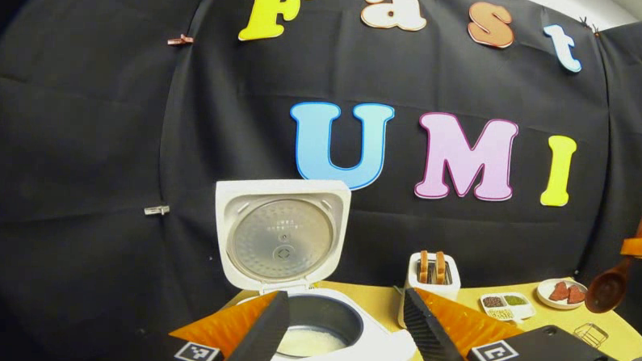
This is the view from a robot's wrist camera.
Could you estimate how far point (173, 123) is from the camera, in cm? about 85 centimetres
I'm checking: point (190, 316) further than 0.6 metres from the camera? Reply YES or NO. YES
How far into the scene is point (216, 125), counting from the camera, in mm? about 851 millimetres
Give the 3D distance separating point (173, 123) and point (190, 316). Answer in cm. about 93 centimetres
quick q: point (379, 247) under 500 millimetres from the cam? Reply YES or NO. NO
